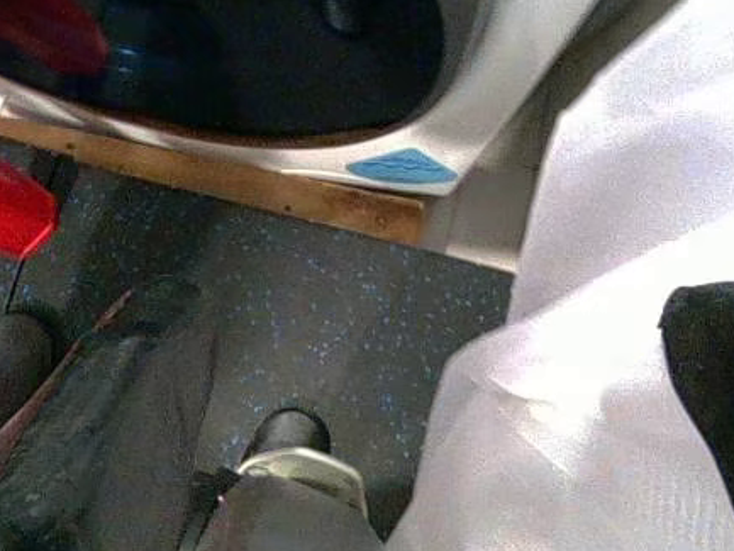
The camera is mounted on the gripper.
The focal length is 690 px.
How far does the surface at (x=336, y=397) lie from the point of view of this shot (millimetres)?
617mm
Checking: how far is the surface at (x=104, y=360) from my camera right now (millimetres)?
69mm
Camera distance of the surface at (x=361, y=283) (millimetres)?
628mm
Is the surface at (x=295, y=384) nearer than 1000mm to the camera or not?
yes
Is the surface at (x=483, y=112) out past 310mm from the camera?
yes
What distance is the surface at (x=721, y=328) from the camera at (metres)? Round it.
0.09m
